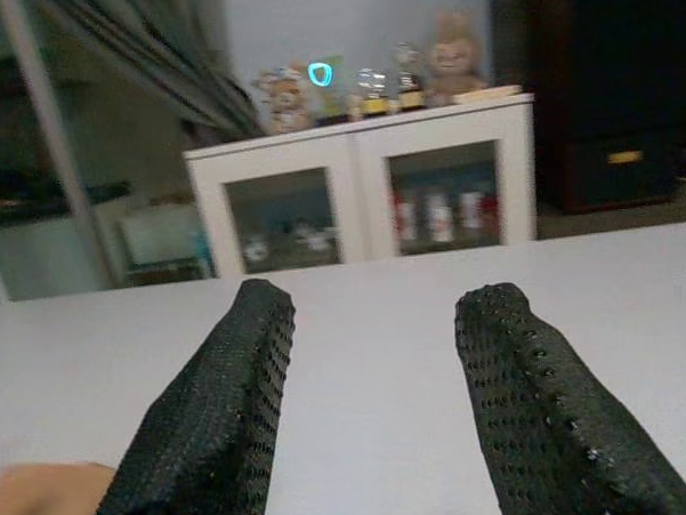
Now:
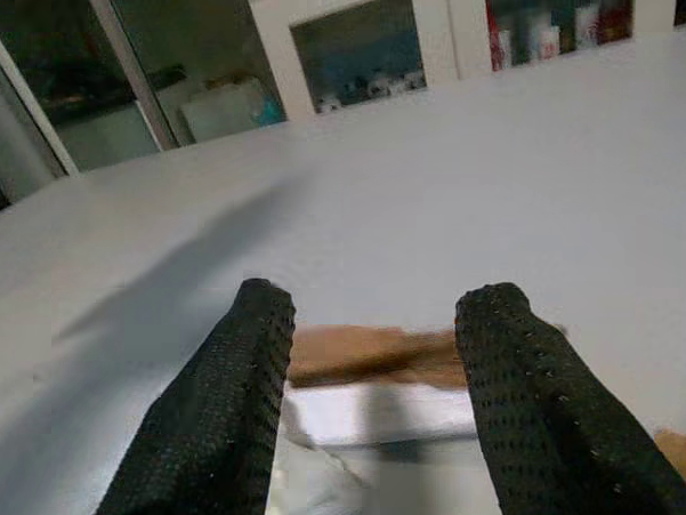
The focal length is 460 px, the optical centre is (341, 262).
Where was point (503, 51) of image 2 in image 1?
[406, 221]
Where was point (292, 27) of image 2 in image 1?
[225, 183]
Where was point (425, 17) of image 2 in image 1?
[341, 188]
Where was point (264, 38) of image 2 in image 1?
[200, 188]
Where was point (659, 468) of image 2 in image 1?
on the gripper
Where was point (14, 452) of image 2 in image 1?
out of view
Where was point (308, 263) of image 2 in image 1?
hidden
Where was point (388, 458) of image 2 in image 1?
out of view
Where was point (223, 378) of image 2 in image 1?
on the gripper
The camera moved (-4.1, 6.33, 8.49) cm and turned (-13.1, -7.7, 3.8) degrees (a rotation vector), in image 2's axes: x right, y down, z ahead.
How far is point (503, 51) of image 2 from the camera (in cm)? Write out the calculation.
In image 1: (406, 221)
Lens distortion: small
With the camera's turn undone = (406, 221) rotated by (13.1, 7.7, -3.8) degrees = (469, 101)
Disparity in y = 101 − 51 = 50 px
Pixels from centre = 101 − 262 = -161 px
Depth = (focal length × move down − pixels from centre × move ahead) / disparity = (460 × 6.33 − (-161) × 8.49) / 50 = (2911.8 − (-1366.89)) / 50 = 4278.69 / 50 = 85.6 cm
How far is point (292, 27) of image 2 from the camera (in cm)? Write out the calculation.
In image 1: (225, 183)
Lens distortion: small
With the camera's turn undone = (225, 183) rotated by (13.1, 7.7, -3.8) degrees = (275, 78)
Disparity in y = 78 − 27 = 51 px
Pixels from centre = 78 − 262 = -184 px
Depth = (focal length × move down − pixels from centre × move ahead) / disparity = (460 × 6.33 − (-184) × 8.49) / 51 = (2911.8 − (-1562.16)) / 51 = 4473.96 / 51 = 87.7 cm
